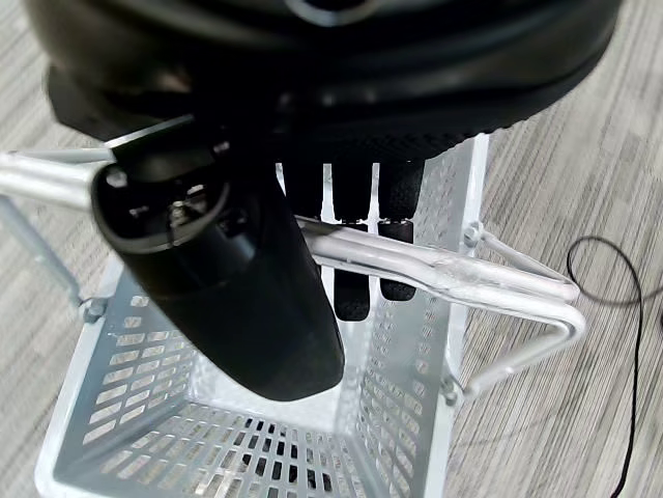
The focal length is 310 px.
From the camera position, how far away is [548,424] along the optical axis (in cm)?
57.3

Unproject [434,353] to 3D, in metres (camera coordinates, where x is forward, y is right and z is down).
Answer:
(0.257, 0.085, 0.078)

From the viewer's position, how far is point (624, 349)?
611 millimetres

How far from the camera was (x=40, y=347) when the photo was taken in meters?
0.580

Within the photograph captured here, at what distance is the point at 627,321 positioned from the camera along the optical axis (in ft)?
2.045

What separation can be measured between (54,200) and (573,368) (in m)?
0.782

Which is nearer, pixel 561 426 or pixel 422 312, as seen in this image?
pixel 422 312

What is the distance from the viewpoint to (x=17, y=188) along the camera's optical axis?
5.29 inches

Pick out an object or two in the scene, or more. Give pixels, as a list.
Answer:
- metal handle (435,272)

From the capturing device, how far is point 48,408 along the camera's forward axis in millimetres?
557

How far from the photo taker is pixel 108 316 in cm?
24.5

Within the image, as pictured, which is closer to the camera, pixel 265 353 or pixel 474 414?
pixel 265 353

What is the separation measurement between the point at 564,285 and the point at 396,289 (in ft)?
0.214

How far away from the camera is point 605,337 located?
2.016ft

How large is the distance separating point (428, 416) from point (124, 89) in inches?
10.74

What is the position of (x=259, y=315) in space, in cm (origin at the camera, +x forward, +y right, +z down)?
(6.2, -1.4, 1.2)

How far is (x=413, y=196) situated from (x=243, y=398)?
415 millimetres

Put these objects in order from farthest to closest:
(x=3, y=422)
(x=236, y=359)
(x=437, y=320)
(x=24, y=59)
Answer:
(x=24, y=59), (x=3, y=422), (x=437, y=320), (x=236, y=359)
